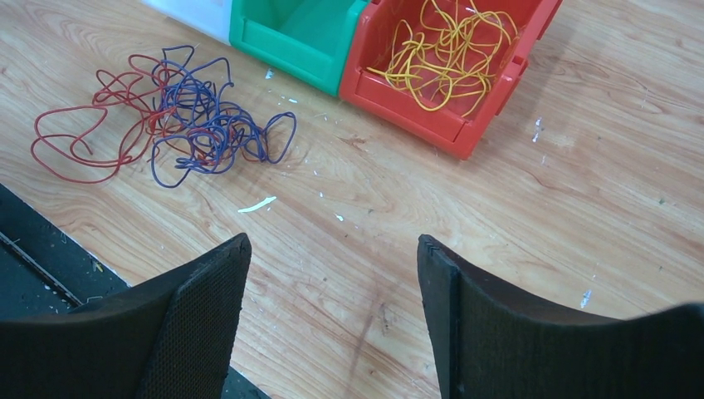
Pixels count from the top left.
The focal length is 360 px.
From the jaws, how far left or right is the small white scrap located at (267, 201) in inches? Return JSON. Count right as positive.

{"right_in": -2.5}

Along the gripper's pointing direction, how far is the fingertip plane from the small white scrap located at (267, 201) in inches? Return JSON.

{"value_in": 4.4}

